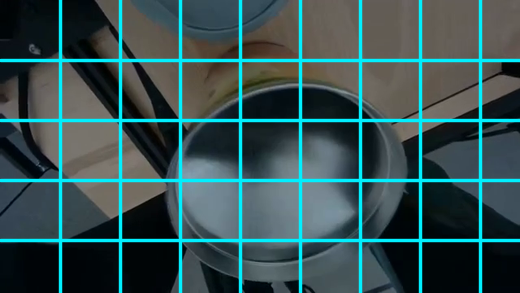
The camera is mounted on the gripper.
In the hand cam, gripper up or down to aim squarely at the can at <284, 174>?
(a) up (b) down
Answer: a
